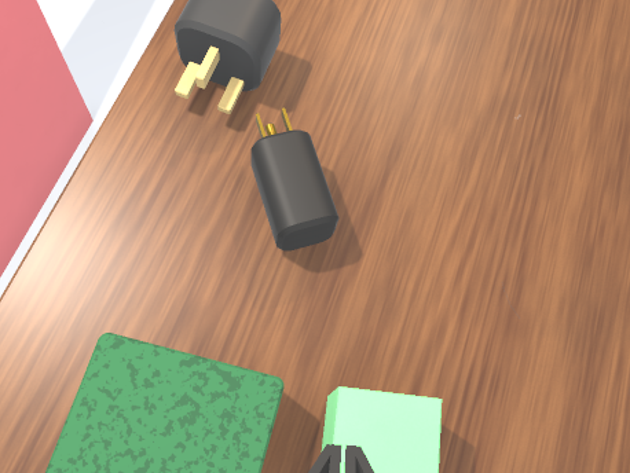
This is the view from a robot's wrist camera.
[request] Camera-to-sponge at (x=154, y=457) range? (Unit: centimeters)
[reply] 23.1 cm
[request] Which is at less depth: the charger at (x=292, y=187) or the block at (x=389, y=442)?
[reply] The block
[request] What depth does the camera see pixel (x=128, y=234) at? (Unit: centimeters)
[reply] 29.2 cm
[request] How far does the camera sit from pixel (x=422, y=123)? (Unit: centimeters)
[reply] 32.7 cm
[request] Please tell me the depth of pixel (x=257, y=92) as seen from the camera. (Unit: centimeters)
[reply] 32.4 cm
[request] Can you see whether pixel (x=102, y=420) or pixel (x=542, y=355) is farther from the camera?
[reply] Pixel (x=542, y=355)
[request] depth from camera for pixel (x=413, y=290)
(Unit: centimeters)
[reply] 29.5 cm
